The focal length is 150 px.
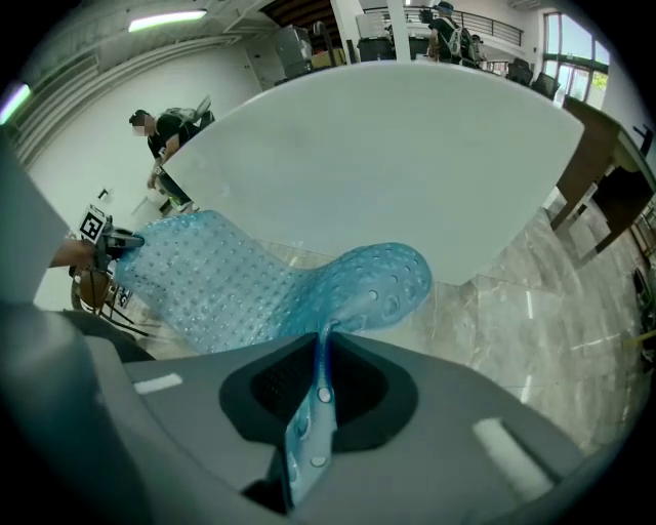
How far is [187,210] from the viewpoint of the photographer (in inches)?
59.46
